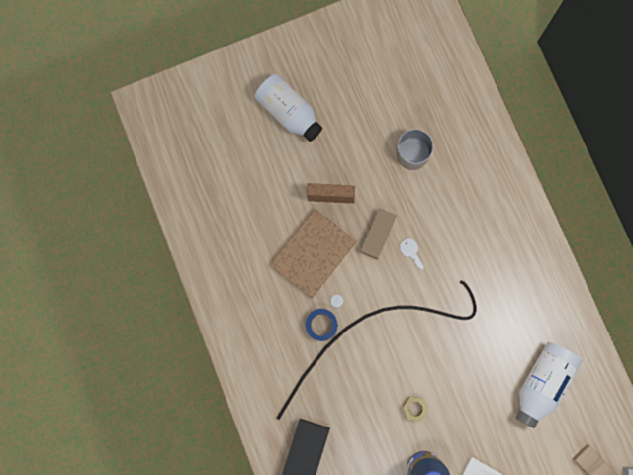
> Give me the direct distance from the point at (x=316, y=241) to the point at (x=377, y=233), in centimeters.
~9.0 centimeters
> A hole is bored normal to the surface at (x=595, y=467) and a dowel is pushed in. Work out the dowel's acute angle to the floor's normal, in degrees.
~0 degrees
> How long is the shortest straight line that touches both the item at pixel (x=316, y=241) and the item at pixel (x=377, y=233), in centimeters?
~1.1 centimeters
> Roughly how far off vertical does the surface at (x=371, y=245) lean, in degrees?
~90 degrees
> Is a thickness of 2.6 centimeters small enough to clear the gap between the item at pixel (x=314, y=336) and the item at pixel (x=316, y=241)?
no
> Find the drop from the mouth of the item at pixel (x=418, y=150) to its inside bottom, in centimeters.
~4.3 centimeters
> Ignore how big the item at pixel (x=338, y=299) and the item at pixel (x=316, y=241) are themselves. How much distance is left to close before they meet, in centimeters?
~2.2 centimeters
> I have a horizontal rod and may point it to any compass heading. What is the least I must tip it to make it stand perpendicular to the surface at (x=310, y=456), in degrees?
~90 degrees
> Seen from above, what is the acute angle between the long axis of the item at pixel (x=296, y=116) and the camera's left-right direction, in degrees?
~45 degrees
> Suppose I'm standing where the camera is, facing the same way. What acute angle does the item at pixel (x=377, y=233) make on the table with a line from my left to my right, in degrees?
~66 degrees
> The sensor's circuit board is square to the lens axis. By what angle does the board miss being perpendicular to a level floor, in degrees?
~82 degrees
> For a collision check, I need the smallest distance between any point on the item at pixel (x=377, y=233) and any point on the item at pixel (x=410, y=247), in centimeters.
~2.2 centimeters
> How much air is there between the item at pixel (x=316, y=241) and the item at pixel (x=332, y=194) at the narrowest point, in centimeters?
~1.2 centimeters
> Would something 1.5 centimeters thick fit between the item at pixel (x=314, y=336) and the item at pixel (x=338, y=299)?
no
